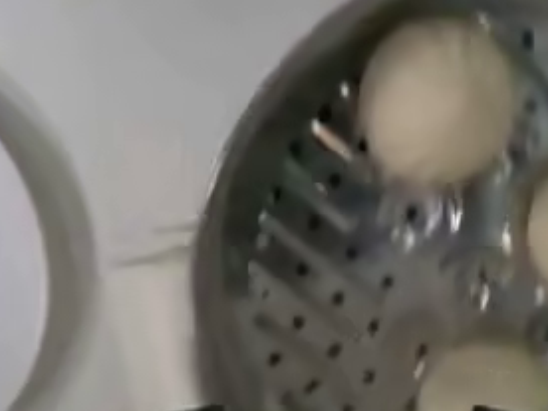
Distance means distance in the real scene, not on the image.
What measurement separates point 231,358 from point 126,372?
0.19 meters

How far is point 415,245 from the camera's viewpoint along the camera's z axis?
13.36 inches

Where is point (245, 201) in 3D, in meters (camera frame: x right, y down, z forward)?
(-0.014, -0.001, 0.332)

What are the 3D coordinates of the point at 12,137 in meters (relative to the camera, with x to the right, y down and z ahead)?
(-0.177, -0.045, 0.468)

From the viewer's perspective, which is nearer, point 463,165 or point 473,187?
point 463,165

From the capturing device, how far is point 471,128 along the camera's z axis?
289 millimetres

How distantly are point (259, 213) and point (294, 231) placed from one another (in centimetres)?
2.0

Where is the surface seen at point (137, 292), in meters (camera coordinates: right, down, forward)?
(-0.098, 0.064, 0.480)

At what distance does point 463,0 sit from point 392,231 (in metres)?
0.12

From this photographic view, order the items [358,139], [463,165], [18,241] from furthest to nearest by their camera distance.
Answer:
[18,241]
[358,139]
[463,165]

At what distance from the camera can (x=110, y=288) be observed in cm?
47.9

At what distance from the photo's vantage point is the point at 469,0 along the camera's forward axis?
0.31m

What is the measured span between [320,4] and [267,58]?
52 millimetres

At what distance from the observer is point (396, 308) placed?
1.128 ft

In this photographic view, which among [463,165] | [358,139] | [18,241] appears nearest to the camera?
[463,165]

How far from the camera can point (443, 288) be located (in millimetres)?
343

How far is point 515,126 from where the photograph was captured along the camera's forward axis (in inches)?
13.07

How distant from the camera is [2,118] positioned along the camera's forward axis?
1.529 feet

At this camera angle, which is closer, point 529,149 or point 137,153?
point 529,149

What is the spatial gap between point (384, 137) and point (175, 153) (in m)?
0.21

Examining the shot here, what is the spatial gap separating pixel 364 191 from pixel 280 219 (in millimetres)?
45

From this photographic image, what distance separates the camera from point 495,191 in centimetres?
33.6

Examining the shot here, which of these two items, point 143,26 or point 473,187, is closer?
point 473,187
